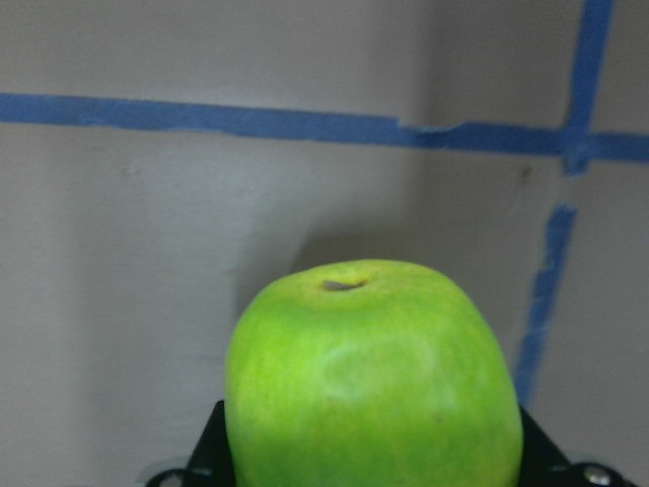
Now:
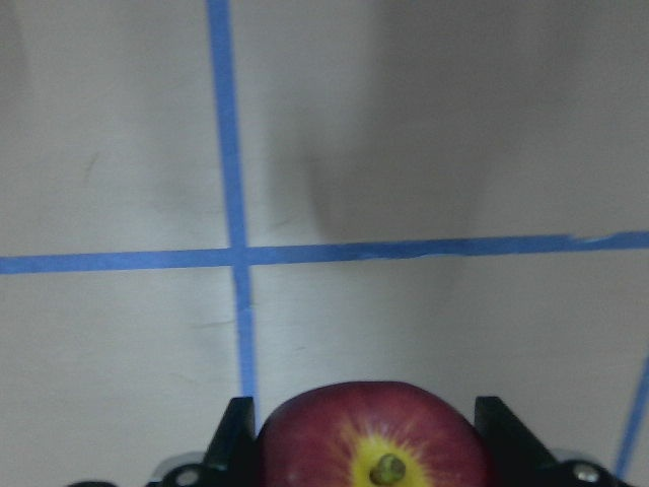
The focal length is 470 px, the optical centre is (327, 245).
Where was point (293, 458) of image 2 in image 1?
moved
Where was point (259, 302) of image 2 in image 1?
out of view
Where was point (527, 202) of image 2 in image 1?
[328, 56]
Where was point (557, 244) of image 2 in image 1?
[376, 131]
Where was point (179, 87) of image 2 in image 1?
out of view
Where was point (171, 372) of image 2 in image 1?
out of view
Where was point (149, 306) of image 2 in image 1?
out of view
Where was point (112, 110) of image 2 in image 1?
out of view
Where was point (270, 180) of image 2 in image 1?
out of view
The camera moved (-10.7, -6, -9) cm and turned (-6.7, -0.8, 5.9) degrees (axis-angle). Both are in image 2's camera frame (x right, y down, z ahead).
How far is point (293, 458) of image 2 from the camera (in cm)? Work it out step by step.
Same point in image 1: it moved, so can't triangulate
Depth ≈ 12.3 cm
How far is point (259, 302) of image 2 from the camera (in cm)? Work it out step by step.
Same point in image 1: out of view, so can't triangulate
Depth ≈ 26.0 cm
